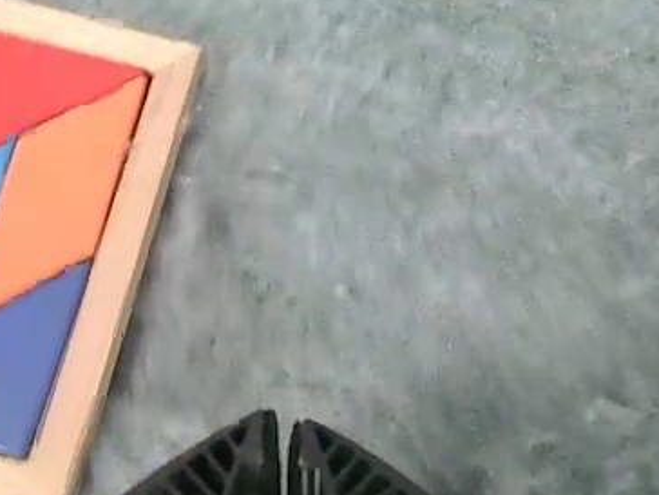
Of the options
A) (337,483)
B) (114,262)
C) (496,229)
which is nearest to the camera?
(337,483)

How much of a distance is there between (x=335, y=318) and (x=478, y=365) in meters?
0.038

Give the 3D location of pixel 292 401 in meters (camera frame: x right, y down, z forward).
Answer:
(-0.009, 0.037, 0.198)

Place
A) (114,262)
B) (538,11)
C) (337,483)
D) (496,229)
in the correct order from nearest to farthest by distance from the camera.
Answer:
(337,483) → (114,262) → (496,229) → (538,11)

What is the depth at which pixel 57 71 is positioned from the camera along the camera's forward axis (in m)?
0.209

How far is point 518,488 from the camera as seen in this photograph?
0.197 meters

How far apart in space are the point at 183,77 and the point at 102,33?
2.3 centimetres

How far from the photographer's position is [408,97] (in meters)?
0.226

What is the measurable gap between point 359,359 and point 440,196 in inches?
1.93

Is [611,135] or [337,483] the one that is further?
[611,135]

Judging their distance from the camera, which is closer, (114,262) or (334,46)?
(114,262)

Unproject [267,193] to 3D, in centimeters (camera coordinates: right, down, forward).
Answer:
(-1.6, -1.4, 21.3)

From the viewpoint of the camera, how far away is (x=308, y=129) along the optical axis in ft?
0.720

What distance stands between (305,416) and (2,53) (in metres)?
0.116

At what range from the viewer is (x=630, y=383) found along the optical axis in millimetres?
207

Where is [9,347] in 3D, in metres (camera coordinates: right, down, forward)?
(-0.073, 0.023, 0.185)

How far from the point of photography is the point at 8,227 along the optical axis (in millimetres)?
196

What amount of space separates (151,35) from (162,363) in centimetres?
8.8

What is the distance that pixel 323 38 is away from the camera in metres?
0.229

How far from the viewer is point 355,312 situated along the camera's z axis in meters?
0.206

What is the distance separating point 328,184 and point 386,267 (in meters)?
0.027

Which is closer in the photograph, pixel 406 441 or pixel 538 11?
pixel 406 441

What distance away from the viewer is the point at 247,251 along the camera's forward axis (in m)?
0.207
